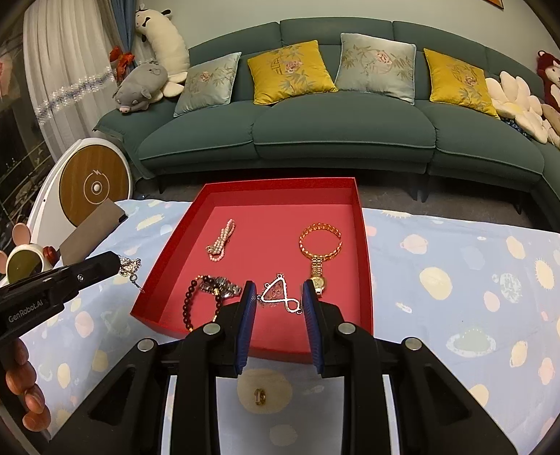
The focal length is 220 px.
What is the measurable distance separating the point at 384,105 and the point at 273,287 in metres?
0.863

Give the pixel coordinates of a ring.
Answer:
(260,395)

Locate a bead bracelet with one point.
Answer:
(202, 301)

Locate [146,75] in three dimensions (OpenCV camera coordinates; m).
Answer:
(-0.791, -0.901, 0.911)

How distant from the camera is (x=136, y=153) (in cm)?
103.2

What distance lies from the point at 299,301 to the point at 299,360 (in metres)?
0.072

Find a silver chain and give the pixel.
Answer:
(130, 266)

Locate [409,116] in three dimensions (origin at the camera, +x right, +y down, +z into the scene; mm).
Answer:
(491, -419, 663)

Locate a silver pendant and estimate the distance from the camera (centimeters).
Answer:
(278,294), 24.5 centimeters

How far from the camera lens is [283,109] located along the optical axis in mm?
842

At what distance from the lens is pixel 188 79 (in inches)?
44.19

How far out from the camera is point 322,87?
929 mm

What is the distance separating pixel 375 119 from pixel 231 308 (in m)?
0.817

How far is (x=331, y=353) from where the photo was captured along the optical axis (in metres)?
0.069

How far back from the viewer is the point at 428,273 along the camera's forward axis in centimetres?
22.5

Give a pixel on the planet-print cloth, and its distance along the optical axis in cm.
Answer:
(459, 319), 17.3 cm

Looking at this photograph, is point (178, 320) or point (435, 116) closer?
point (178, 320)

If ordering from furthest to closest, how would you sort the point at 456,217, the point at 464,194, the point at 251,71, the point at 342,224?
the point at 251,71
the point at 464,194
the point at 456,217
the point at 342,224

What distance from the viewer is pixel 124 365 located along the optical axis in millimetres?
51

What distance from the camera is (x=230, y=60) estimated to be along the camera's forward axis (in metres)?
1.030

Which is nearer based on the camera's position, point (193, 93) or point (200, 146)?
point (200, 146)

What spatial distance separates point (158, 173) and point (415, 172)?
1318mm

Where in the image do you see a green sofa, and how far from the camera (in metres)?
(343,131), 0.710 metres
